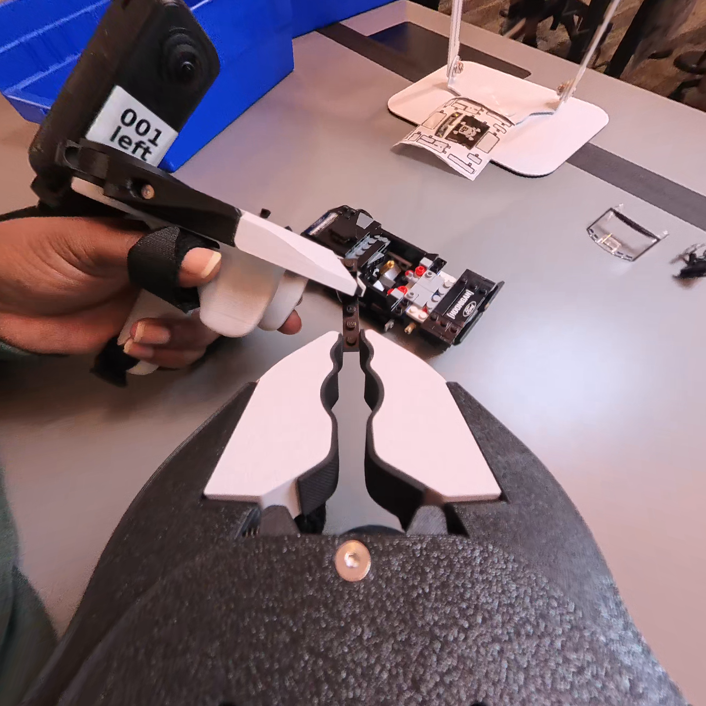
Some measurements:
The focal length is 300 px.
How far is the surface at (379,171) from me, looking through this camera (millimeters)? The surface at (379,171) sits about 324 millimeters away.
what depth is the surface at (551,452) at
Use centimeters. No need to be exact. I'd estimate 19 centimeters.
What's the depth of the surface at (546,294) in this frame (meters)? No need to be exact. The camera is 0.24 meters from the surface at (546,294).
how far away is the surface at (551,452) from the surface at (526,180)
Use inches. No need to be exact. 11 inches or so.
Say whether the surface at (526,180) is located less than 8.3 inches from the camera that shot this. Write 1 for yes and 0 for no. 0
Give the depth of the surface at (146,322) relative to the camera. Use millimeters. Approximately 159 millimeters.
